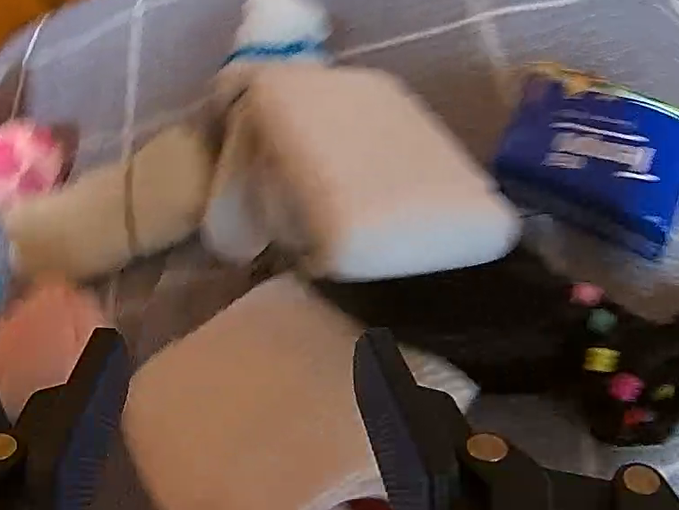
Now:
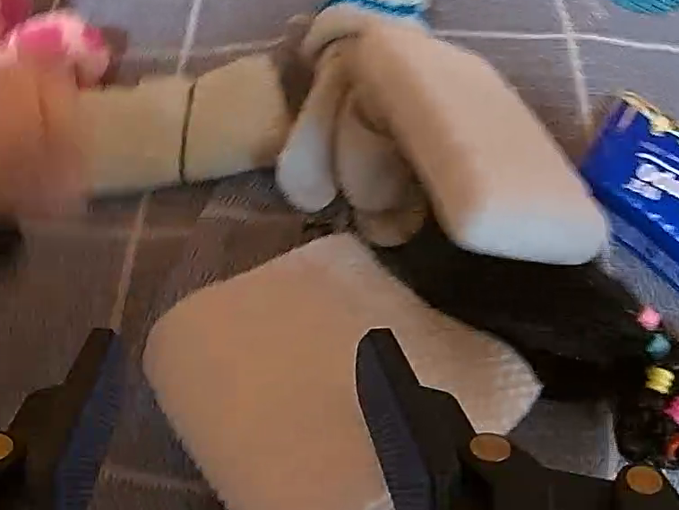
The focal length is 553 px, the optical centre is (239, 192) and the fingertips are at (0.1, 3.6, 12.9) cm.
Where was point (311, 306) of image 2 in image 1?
[259, 348]
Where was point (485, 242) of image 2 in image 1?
[374, 268]
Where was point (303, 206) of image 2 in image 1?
[235, 259]
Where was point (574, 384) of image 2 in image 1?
[522, 378]
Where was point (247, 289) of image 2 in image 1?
[202, 341]
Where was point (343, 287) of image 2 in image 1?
[287, 325]
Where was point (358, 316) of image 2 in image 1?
[302, 350]
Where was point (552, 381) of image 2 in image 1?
[491, 381]
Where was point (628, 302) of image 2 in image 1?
[564, 283]
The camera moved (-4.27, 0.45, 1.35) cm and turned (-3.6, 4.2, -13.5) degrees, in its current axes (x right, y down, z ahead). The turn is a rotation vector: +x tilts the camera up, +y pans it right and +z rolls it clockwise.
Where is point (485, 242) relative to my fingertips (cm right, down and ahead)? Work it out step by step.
In image 1: (374, 268)
Lens distortion: too large to triangulate
Depth by eye ≈ 12.4 cm
Right of the camera ≈ 5.9 cm
Down from the camera ≈ 1.2 cm
From the fingertips = (right, down, depth) - fingertips = (5.9, 1.2, 12.4) - (0.1, 3.6, 12.9) = (5.8, -2.4, -0.5) cm
Between the fingers? no
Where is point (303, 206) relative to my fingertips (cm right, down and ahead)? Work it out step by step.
In image 1: (235, 259)
Lens distortion: small
Corrected for the turn = (235, 259) rotated by (3.6, -4.2, 13.5) degrees = (183, 217)
Shift in x = 183 - 303 = -120 px
Pixels from centre = 183 - 239 = -56 px
Depth = (focal length * move right - pixels from centre * move ahead) / shift = (553 * (-4.27) - (-56) * 1.35) / (-120) = (-2361.31 - (-75.6)) / (-120) = -2285.71 / (-120) = 19.0 cm
Right of the camera = (x - centre x) * depth / focal length = (303 - 239) * 19.0 / 553 = 2.2 cm
Down from the camera = (y - centre y) * depth / focal length = (206 - 192) * 19.0 / 553 = 0.5 cm
From the fingertips = (right, down, depth) - fingertips = (2.2, 0.5, 19.0) - (0.1, 3.6, 12.9) = (2.1, -3.1, 6.1) cm
Between the fingers? no
